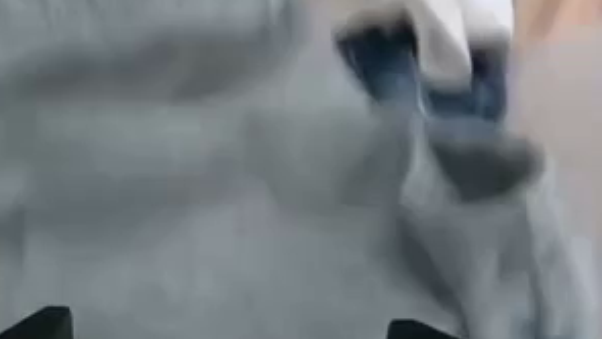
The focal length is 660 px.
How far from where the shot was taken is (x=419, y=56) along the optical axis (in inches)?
11.63

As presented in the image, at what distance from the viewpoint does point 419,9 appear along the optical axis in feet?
0.94

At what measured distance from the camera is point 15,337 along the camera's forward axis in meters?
0.09

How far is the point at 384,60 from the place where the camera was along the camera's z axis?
11.26 inches

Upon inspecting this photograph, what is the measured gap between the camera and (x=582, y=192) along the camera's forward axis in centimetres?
28.9

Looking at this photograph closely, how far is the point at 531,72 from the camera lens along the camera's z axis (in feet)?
1.14
